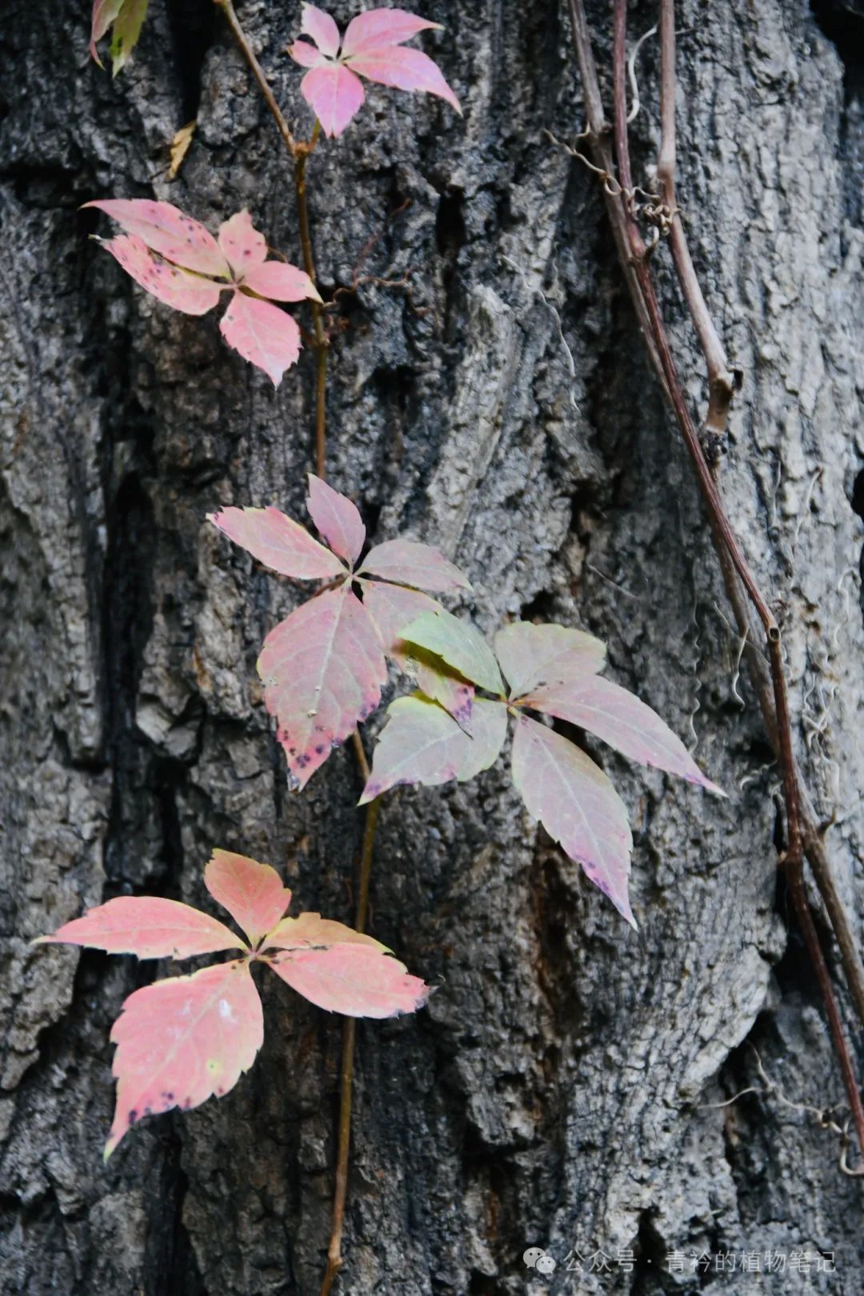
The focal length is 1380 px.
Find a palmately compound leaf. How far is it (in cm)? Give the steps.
Pixel: (211, 274)
Edges: (85, 204), (299, 336)
Apparent size = √((299 − 85)² + (336 − 204)²) = 251 px
Actual size ≈ 7.9 cm
Distance from the camera = focal length × actual size / apparent size = 1380 × 7.9 / 251 = 43.4 cm
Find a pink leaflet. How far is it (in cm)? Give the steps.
Pixel: (575, 806)
Edges: (518, 718), (635, 926)
Apparent size = √((635 − 518)² + (926 − 718)²) = 239 px
Actual size ≈ 6.7 cm
Distance from the camera = focal length × actual size / apparent size = 1380 × 6.7 / 239 = 38.7 cm
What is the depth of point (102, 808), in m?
0.47
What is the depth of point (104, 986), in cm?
46.2
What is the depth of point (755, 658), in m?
0.47
